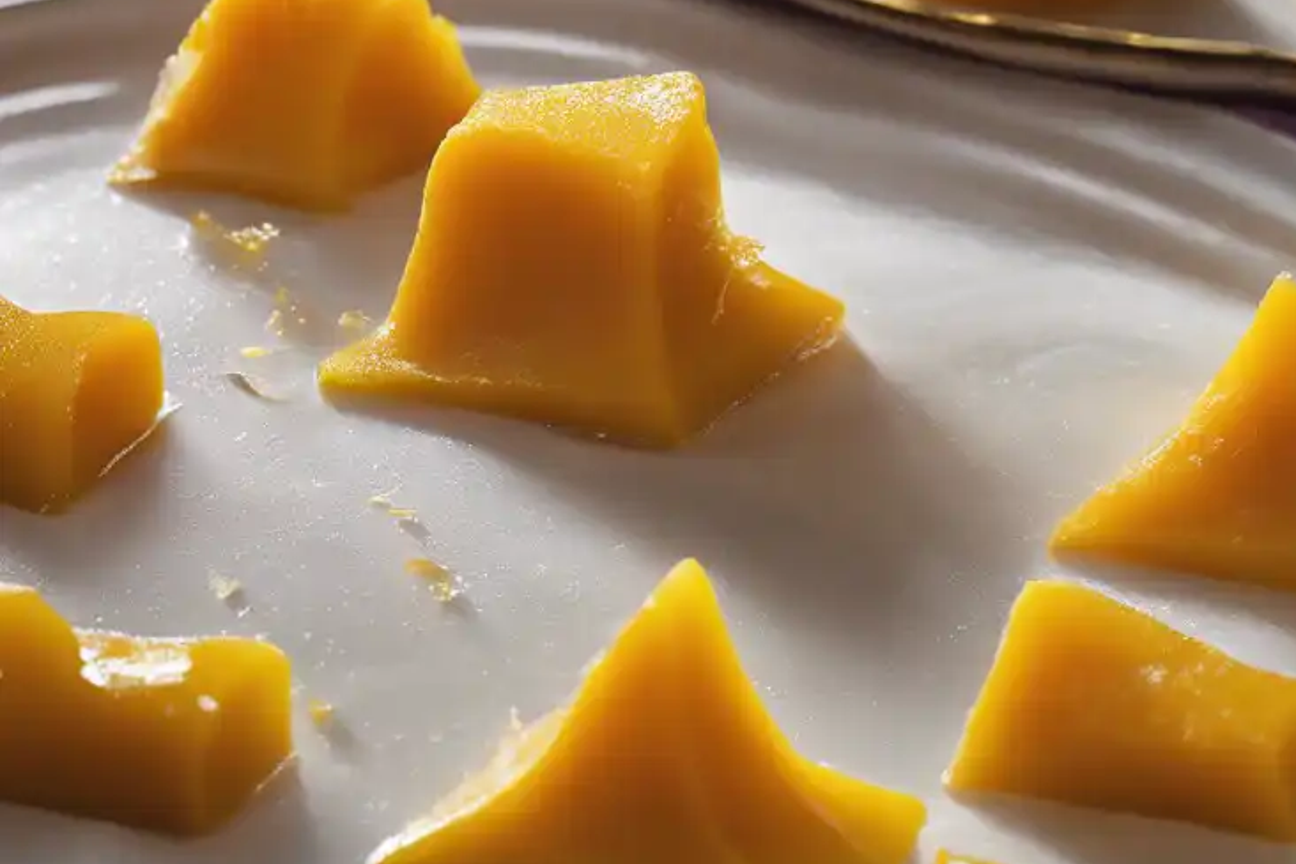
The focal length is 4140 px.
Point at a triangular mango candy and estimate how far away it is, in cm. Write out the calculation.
Position in the image: (670, 802)
Edges: (392, 840), (919, 824)
Size in pixels = √((919 - 392)² + (840 - 824)²) = 527 px
Actual size ≈ 4.2 cm
Distance from the camera = focal length × actual size / size in pixels = 4140 × 4.2 / 527 = 33.0 cm
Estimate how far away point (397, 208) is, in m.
0.42
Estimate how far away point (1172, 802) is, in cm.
33.4
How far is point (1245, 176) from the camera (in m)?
0.41
